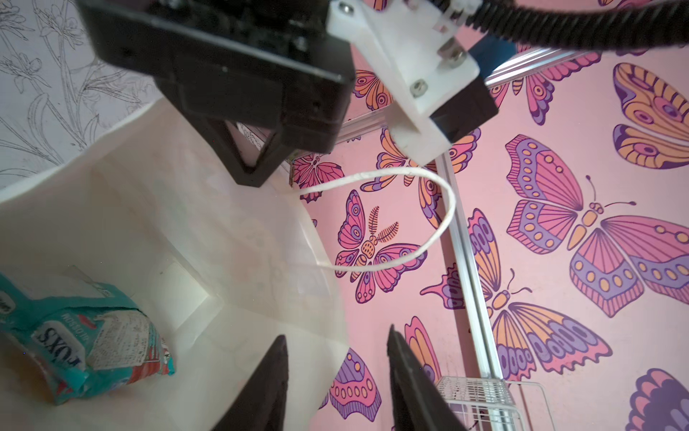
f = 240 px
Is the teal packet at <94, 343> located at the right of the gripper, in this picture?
no
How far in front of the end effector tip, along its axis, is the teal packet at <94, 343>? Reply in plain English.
The fingertips would draw level with the teal packet at <94, 343> after a forward move of 6.9 cm.
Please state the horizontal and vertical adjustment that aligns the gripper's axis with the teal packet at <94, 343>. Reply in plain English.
Aligning the claw with the teal packet at <94, 343> in the gripper's own frame takes 19.3 cm left and 9.0 cm down.
